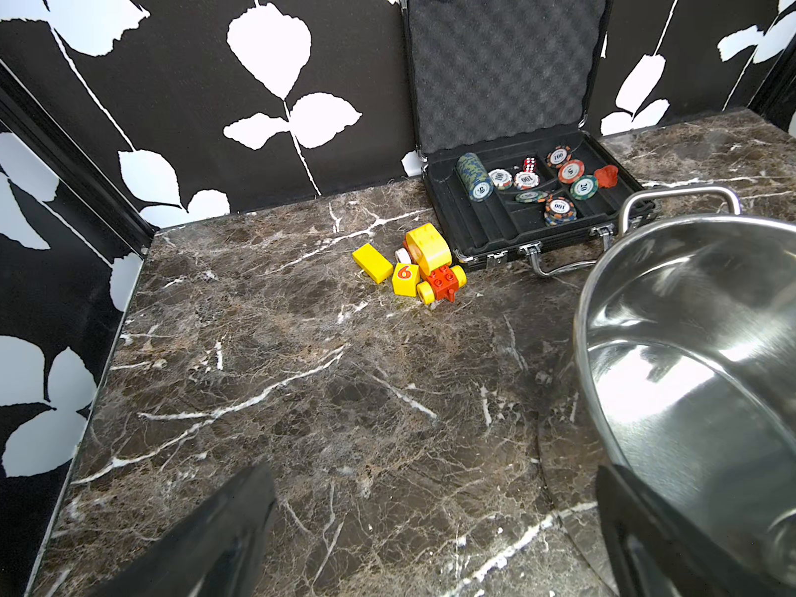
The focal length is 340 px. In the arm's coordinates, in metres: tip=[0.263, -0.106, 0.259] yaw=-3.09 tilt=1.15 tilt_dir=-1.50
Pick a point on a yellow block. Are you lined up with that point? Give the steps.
Yellow block: pixel (372, 262)
Spot straight below the gripper: (444, 545)
Gap right in the image ≈ -0.092 m
Gap up in the image ≈ 0.295 m
Image right, in the arm's axes = (cos(yaw), sin(yaw)) = (cos(-3.09), sin(-3.09)) = (-0.999, -0.052)
Image up, in the arm's axes = (-sin(yaw), cos(yaw)) = (0.052, -0.999)
Move = gap right · image right + gap up · image up = -0.092 · (-0.999, -0.052) + 0.295 · (0.052, -0.999) = (0.107, -0.290) m
Target = tip + move = (0.263, -0.106) + (0.107, -0.290) = (0.370, -0.396) m
Distance to move = √(0.107² + (-0.290)²) = 0.309 m
Lined up (within 0.02 m)? 0.309 ≥ 0.02, so no
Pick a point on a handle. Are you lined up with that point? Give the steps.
Handle: pixel (697, 189)
Spot straight below the gripper: (444, 545)
Gap right in the image ≈ 0.215 m
Gap up in the image ≈ 0.211 m
Image right, in the arm's axes = (cos(yaw), sin(yaw)) = (cos(-3.09), sin(-3.09)) = (-0.999, -0.052)
Image up, in the arm's axes = (-sin(yaw), cos(yaw)) = (0.052, -0.999)
Move = gap right · image right + gap up · image up = 0.215 · (-0.999, -0.052) + 0.211 · (0.052, -0.999) = (-0.204, -0.222) m
Target = tip + move = (0.263, -0.106) + (-0.204, -0.222) = (0.059, -0.328) m
Distance to move = √((-0.204)² + (-0.222)²) = 0.301 m
Lined up (within 0.02 m)? 0.301 ≥ 0.02, so no
